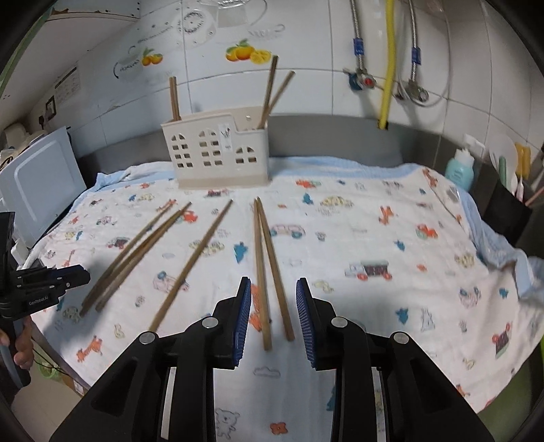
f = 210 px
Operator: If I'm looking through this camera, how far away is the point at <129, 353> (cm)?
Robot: 5.3 centimetres
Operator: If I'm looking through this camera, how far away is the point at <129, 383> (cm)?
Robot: 4.4 centimetres
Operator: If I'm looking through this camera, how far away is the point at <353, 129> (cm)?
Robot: 40.8 centimetres
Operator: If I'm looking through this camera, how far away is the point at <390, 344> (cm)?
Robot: 6.0 centimetres
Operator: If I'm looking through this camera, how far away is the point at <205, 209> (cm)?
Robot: 33.5 centimetres
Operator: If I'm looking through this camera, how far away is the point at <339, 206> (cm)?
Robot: 31.9 centimetres
